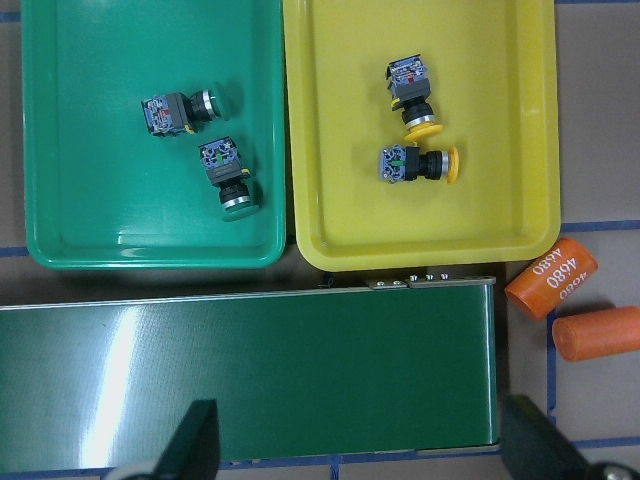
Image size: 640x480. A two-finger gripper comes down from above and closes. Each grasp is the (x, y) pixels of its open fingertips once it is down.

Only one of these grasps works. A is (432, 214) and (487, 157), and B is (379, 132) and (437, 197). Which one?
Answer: B

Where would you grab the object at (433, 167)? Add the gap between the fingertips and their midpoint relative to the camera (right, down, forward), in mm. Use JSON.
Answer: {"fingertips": [[376, 147], [453, 185]], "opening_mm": 88, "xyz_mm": [96, -75, 477]}

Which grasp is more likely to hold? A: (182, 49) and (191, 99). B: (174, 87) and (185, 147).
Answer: B

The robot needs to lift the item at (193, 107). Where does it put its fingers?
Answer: [[180, 86], [197, 143]]

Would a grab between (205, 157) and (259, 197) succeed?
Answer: No

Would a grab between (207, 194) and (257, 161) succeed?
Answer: Yes

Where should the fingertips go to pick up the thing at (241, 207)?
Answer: [[205, 189], [260, 170]]

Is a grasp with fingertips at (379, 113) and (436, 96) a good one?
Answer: Yes

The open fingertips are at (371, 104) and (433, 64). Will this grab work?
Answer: Yes

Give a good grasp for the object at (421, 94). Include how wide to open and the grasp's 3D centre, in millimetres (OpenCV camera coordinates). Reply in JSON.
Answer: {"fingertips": [[380, 112], [435, 96]], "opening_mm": 59, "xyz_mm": [88, -138, 473]}

